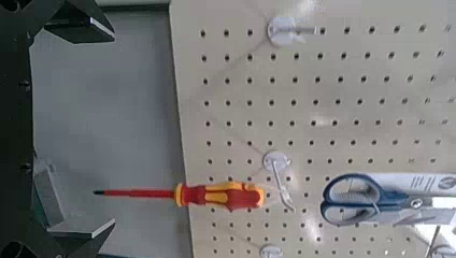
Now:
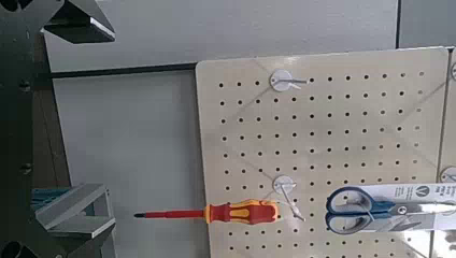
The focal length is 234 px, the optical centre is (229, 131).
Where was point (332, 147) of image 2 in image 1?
[339, 120]
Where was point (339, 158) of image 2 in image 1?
[345, 133]
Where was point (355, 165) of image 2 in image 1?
[364, 142]
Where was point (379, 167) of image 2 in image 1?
[392, 146]
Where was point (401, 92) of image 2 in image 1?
[440, 53]
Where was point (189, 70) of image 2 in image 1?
[163, 12]
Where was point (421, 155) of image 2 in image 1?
[447, 134]
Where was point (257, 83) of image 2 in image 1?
[250, 33]
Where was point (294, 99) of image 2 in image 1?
[296, 56]
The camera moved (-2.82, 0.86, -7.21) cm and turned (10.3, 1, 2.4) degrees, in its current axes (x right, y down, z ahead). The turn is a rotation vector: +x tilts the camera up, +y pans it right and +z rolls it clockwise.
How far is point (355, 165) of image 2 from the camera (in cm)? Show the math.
Same point in image 1: (364, 142)
Lens distortion: small
Corrected for the turn = (364, 142) rotated by (-10.3, -1, -2.4) degrees = (363, 179)
Shift in y = 179 - 165 = 14 px
Pixels from centre = 179 - 131 = 48 px
Depth = (focal length × move down - pixels from centre × move ahead) / shift = (234 × 0.86 - 48 × (-7.21)) / 14 = (201.24 - (-346.08)) / 14 = 547.32 / 14 = 39.1 cm
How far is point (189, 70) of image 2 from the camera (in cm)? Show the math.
Same point in image 1: (163, 12)
Lens distortion: small
Corrected for the turn = (163, 12) rotated by (-10.3, -1, -2.4) degrees = (160, 63)
Shift in x = 160 - 189 = -29 px
Pixels from centre = 160 - 229 = -69 px
Depth = (focal length × move right - pixels from centre × move ahead) / shift = (234 × (-2.82) - (-69) × (-7.21)) / (-29) = (-659.88 - 497.49) / (-29) = -1157.37 / (-29) = 39.9 cm
